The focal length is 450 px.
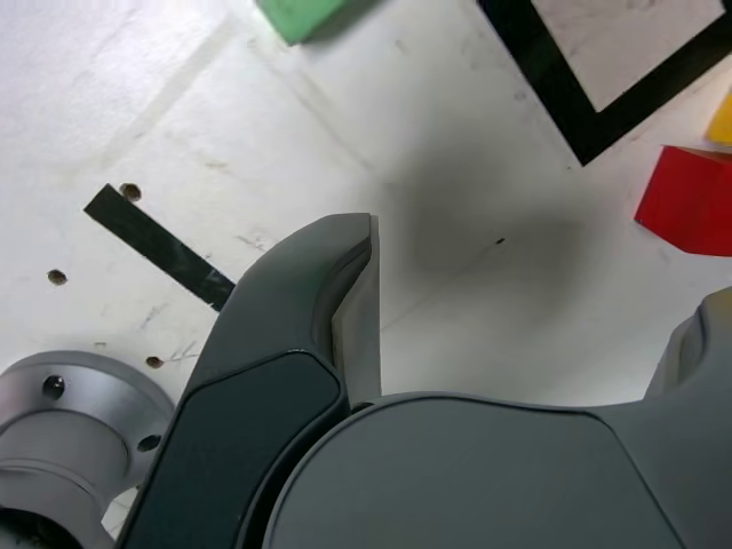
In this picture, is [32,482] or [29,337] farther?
[29,337]

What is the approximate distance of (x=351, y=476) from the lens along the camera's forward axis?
0.183 feet

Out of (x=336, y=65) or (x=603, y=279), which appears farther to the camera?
(x=603, y=279)

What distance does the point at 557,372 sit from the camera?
0.275 m

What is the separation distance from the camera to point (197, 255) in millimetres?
224

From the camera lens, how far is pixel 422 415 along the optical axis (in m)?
0.062

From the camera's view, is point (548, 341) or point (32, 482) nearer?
point (32, 482)

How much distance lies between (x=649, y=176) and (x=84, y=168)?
26.8 cm

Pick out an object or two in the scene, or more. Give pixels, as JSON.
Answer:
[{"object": "green cube", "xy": [300, 15]}]

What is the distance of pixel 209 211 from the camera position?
0.702 ft

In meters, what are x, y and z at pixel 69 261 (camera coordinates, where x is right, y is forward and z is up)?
(-0.147, 0.222, 0.007)

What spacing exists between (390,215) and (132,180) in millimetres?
122

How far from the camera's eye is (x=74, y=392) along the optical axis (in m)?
0.242

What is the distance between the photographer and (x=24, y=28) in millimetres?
174

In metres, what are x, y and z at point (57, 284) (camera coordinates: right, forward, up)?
(-0.156, 0.227, -0.005)

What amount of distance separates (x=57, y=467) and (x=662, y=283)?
33.6cm

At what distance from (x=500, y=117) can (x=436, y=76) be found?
35 mm

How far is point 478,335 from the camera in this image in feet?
0.846
